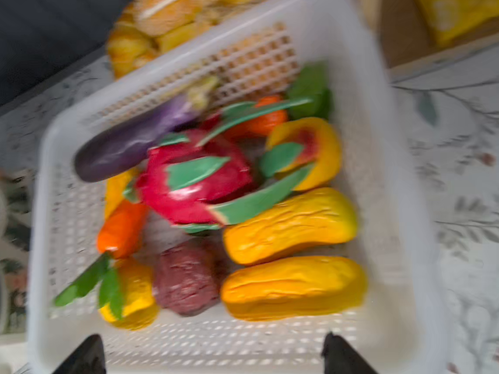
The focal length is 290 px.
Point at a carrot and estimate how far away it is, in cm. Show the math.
Pixel: (118, 239)
Opposite edges: (103, 224), (140, 233)
Apparent size = sqrt((140 - 103)**2 + (233 - 224)**2) = 38 px
True size ~ 4.0 cm
Distance from the camera = focal length * true size / apparent size = 290 * 4.0 / 38 = 30.5 cm
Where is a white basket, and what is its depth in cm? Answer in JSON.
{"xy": [211, 353], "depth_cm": 23.0}
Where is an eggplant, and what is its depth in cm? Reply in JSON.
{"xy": [118, 148], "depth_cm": 31.9}
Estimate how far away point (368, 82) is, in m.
0.189
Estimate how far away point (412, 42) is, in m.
0.259
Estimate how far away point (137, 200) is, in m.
0.298
